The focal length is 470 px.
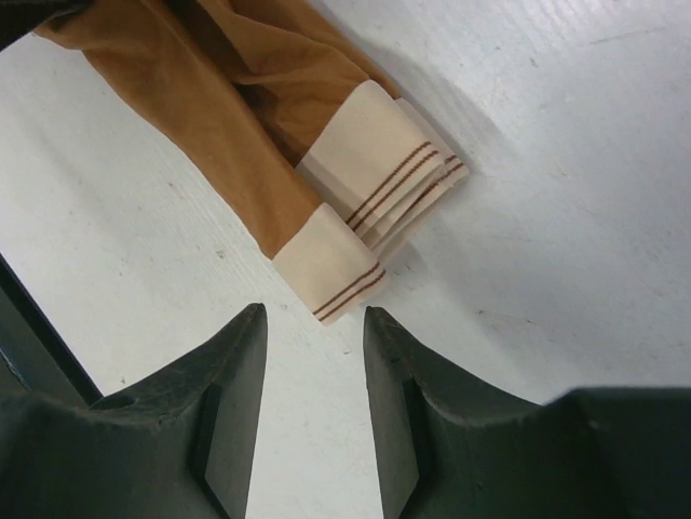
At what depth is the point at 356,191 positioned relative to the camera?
170 mm

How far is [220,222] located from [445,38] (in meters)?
0.134

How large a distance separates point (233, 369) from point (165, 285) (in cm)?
19.7

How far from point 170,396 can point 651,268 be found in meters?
0.153

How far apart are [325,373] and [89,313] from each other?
188mm

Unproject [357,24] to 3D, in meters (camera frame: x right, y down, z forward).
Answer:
(0.004, -0.086, 0.171)

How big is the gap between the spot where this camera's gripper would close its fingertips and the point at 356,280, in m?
0.030

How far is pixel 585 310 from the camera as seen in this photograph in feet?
0.561

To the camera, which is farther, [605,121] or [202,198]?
[202,198]

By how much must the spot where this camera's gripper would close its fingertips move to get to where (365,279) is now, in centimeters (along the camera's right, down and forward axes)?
(1.7, -1.1, 2.3)

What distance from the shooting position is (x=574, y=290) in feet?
0.557

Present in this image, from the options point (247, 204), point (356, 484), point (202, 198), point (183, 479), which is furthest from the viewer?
point (356, 484)

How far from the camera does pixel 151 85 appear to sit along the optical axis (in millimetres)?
200

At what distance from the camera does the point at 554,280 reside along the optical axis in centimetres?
17.2

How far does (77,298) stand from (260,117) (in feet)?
0.718

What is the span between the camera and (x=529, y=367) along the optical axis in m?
0.188

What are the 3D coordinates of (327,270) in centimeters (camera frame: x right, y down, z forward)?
(-0.7, 0.4, 17.7)

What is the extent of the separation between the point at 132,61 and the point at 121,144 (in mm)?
60

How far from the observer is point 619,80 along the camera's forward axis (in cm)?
14.3

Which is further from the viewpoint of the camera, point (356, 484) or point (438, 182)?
point (356, 484)

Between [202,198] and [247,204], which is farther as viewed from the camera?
[202,198]

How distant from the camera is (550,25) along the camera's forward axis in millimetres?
146

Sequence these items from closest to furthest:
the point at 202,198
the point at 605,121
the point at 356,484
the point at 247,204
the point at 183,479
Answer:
1. the point at 183,479
2. the point at 605,121
3. the point at 247,204
4. the point at 202,198
5. the point at 356,484

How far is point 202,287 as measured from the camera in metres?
0.257

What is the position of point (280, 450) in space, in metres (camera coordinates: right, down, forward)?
(-0.039, 0.112, 0.274)

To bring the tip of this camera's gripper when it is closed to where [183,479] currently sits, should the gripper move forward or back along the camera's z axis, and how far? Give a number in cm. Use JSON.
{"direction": "back", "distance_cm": 9.0}

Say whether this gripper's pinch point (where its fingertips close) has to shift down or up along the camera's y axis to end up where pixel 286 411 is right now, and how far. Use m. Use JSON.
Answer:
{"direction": "down", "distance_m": 0.067}
